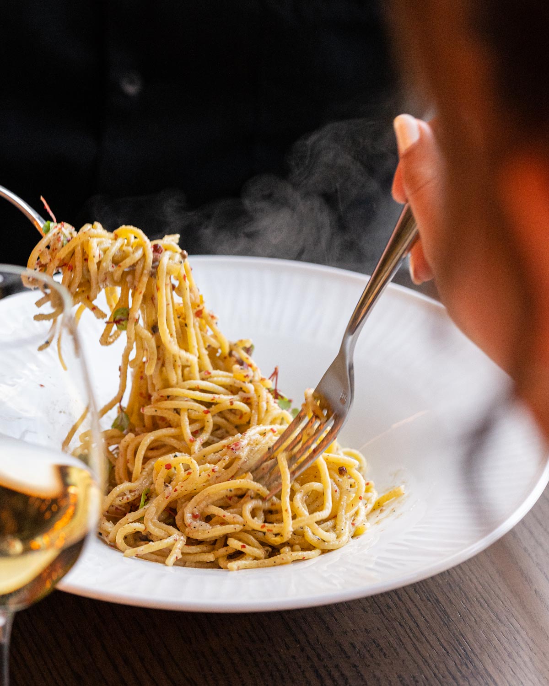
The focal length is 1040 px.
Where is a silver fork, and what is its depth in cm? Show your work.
Location: (336, 376)
Opposite edges: (268, 497), (412, 215)
Span in the image = sqrt((412 - 268)^2 + (497 - 215)^2) = 317 px
Real span: about 14.8 cm
Distance = focal length * real span / span in the image = 1040 * 14.8 / 317 = 48.6 cm
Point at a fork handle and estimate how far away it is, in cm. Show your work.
Location: (383, 274)
Opposite edges: (346, 346), (410, 209)
Span in the image = sqrt((410 - 346)^2 + (346 - 209)^2) = 151 px
Real span: about 6.6 cm
Distance = focal length * real span / span in the image = 1040 * 6.6 / 151 = 45.5 cm
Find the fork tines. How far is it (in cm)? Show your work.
Location: (295, 449)
Opposite edges: (260, 483), (331, 414)
Span in the image = sqrt((331 - 260)^2 + (483 - 414)^2) = 99 px
Real span: about 4.8 cm
Distance = focal length * real span / span in the image = 1040 * 4.8 / 99 = 50.4 cm
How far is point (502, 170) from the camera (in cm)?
25.2
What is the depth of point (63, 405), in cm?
34.8
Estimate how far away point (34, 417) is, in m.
0.35
